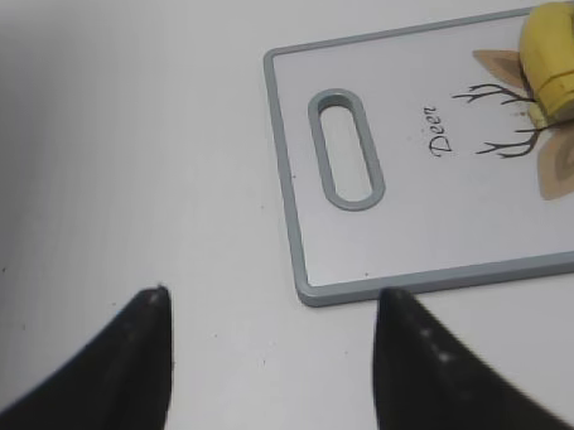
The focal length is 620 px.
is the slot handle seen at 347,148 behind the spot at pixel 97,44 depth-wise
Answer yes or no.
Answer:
no
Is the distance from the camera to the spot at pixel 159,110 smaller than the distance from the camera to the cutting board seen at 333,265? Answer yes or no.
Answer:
no
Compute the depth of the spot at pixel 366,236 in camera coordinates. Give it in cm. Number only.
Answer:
38.5
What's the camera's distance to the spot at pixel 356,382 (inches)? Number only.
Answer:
13.3
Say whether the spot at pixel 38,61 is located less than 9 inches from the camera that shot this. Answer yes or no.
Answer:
no
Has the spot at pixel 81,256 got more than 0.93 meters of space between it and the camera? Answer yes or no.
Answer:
no
